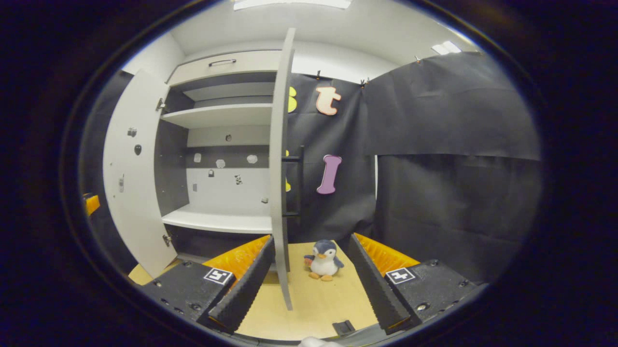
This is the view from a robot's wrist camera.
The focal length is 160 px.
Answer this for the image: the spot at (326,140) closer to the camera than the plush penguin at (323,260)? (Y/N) N
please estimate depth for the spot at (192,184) 63 cm
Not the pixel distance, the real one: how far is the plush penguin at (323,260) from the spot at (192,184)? 75 cm
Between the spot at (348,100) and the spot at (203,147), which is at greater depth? the spot at (348,100)
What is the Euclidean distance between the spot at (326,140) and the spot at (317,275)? 92 cm
